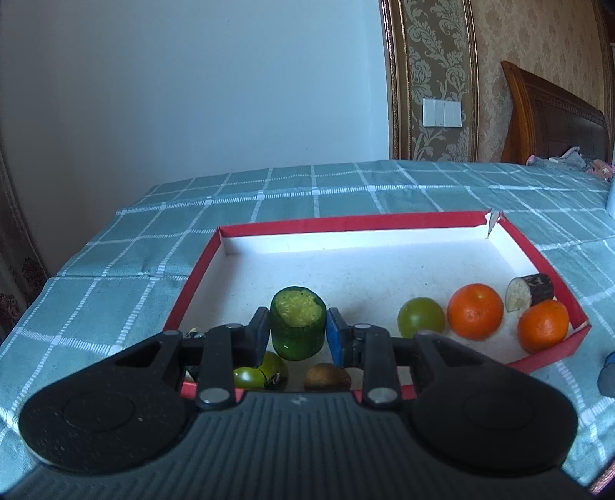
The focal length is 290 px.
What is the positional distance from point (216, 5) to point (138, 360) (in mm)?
845

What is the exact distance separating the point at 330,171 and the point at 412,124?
0.416 m

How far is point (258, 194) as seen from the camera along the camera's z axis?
46.7 cm

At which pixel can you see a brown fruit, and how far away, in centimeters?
(327, 379), 14.3 centimeters

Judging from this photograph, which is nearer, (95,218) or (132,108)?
(132,108)

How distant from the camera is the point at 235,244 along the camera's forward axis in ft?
0.987

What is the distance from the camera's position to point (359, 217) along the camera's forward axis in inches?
11.51

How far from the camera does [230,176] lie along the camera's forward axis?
23.19 inches

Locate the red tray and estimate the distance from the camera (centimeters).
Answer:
(346, 223), 29.3 centimeters

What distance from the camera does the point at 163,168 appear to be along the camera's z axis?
73.1 centimetres

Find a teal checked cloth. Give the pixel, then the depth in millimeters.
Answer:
(115, 277), 290 millimeters

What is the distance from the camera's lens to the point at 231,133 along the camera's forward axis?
0.736m

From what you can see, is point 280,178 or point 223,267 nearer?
point 223,267

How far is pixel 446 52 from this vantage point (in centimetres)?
68.3

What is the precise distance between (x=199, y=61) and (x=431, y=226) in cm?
70.5

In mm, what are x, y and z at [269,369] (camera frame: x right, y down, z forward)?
(-16, 69, 147)

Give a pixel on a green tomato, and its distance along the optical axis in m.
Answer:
[421, 317], 0.170 m

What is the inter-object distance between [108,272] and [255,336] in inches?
11.60

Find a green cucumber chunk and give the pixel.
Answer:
(298, 322)

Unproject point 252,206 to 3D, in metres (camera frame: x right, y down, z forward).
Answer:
(-0.071, -0.057, 0.434)

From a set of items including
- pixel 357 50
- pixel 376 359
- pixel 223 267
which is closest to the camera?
pixel 376 359

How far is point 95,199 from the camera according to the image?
704 millimetres
